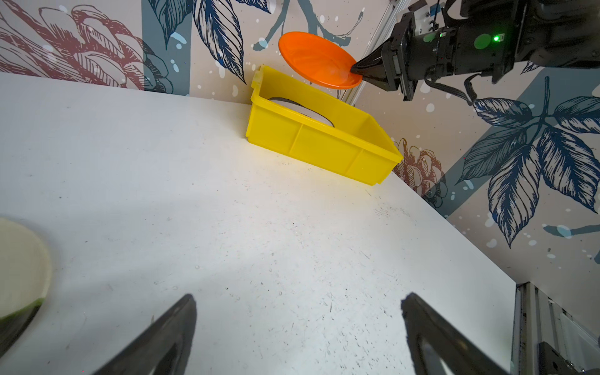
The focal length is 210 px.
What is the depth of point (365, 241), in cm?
38.2
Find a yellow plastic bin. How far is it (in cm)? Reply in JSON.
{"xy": [353, 149], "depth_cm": 46.7}
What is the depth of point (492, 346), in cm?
32.7
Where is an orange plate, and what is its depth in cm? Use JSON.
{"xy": [319, 60], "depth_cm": 36.3}
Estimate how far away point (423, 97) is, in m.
0.645
